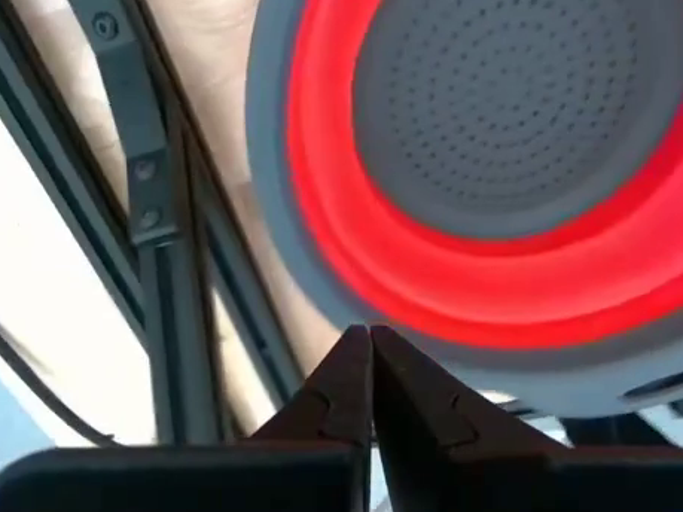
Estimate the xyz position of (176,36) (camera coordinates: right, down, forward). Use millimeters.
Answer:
(-72, -95, 206)

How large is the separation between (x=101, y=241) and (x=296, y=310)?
11.3 centimetres

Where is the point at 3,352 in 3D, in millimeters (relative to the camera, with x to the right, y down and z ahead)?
(-221, 63, 303)

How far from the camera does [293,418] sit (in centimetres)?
6.4

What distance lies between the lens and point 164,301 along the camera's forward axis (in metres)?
0.183

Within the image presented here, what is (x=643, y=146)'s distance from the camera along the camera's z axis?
0.230 meters

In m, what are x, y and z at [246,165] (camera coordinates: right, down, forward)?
(-0.048, -0.045, 0.238)

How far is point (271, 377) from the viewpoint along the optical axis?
0.288 m

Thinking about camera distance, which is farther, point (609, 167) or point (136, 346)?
point (136, 346)

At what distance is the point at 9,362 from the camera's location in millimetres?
308

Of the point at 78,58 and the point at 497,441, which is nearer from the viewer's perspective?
the point at 497,441

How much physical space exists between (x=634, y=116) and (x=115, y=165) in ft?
0.823

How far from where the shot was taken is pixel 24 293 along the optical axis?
0.910ft

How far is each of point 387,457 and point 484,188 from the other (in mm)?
185

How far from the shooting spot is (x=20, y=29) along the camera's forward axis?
0.199 m

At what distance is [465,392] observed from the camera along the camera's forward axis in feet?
0.242

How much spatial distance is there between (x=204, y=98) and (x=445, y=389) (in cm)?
19.0

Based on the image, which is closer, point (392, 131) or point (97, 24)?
point (97, 24)

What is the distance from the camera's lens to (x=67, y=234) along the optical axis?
25.5cm

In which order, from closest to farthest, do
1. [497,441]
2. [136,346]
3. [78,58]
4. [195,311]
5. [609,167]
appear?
[497,441] → [195,311] → [78,58] → [609,167] → [136,346]

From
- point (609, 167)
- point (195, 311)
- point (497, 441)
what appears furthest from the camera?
point (609, 167)

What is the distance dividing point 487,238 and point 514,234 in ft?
0.046

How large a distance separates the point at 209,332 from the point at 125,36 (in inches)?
4.74
